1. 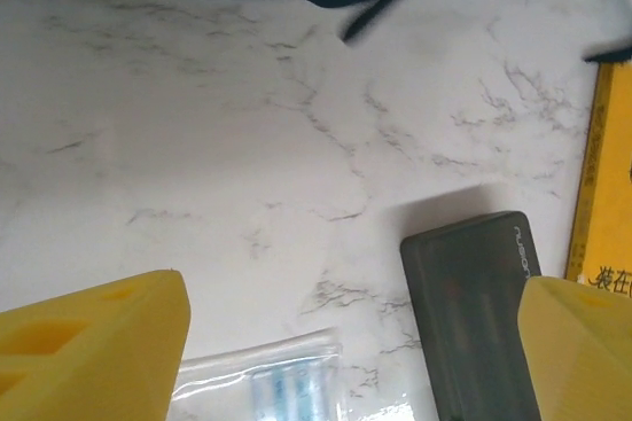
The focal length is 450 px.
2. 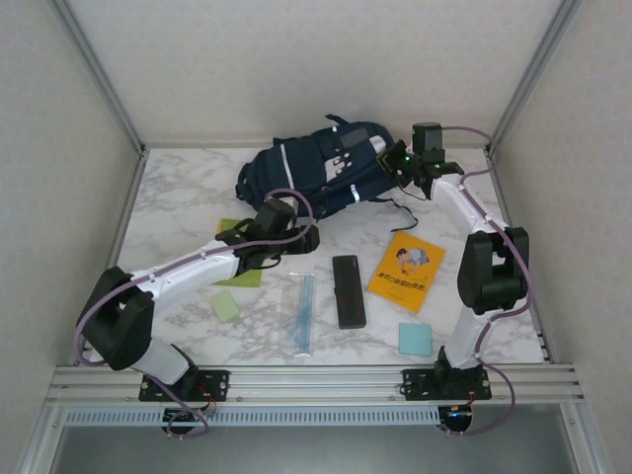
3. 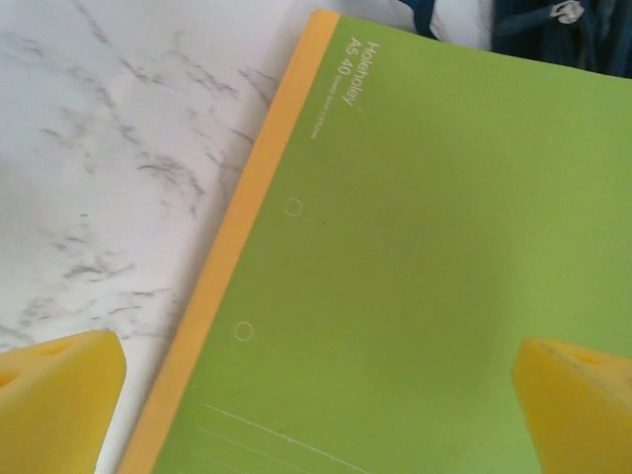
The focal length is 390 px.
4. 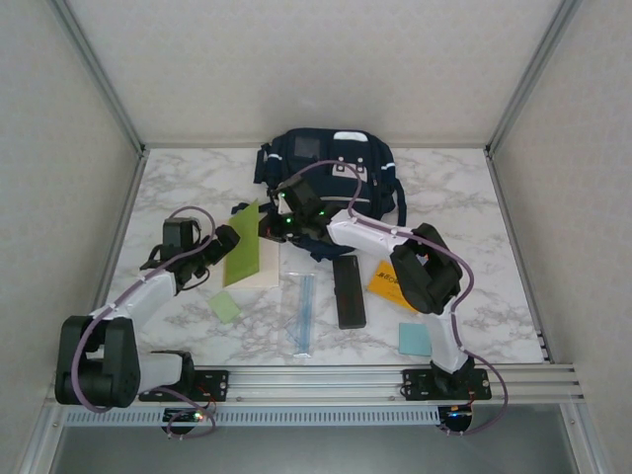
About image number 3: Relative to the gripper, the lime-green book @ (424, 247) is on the right.
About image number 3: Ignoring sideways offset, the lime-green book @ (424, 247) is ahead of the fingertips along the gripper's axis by 2 inches.
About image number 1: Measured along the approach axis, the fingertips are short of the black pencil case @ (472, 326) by 4 inches.
